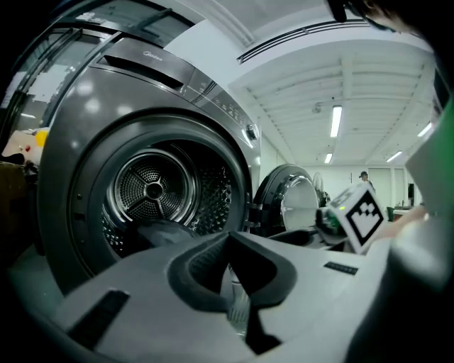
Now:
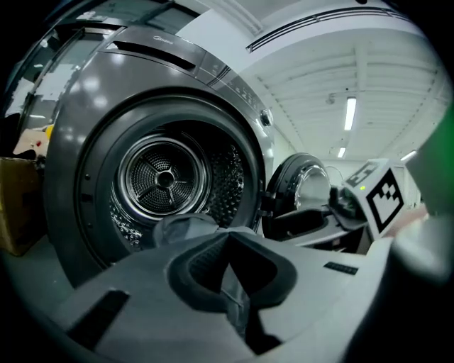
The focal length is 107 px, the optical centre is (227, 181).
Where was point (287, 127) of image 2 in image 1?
[275, 136]
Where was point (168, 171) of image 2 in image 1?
[157, 183]
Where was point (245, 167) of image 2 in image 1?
[232, 180]
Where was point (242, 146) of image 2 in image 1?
[229, 162]
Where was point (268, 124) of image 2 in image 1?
[254, 138]
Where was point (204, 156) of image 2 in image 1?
[193, 167]
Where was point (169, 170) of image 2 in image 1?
[158, 181]
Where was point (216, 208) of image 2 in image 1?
[205, 219]
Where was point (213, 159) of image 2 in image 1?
[202, 171]
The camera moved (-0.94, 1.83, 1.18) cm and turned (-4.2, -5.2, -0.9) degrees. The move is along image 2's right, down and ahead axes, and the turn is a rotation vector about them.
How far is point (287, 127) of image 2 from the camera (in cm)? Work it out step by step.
In image 1: (275, 136)
Lens distortion: too large to triangulate
Depth by eye ≈ 284.1 cm
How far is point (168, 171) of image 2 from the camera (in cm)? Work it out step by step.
In image 1: (157, 183)
Lens distortion: too large to triangulate
Depth by eye ≈ 57.9 cm
